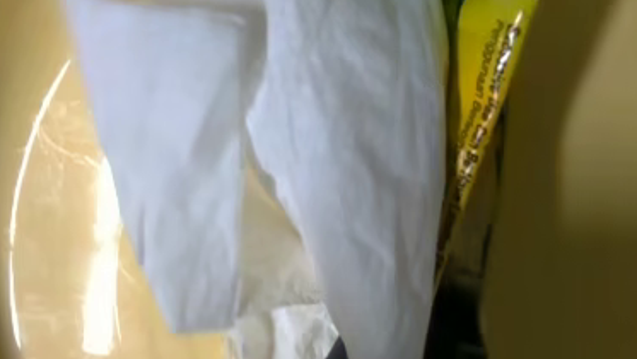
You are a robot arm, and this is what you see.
the surface at x=125, y=298 distance from lens	111 millimetres
sensor-to-surface at x=583, y=40 distance	88 millimetres
3D dist the surface at x=125, y=298 to the surface at x=111, y=195	20 millimetres
the surface at x=472, y=111 to the surface at x=338, y=48 dist	21 millimetres
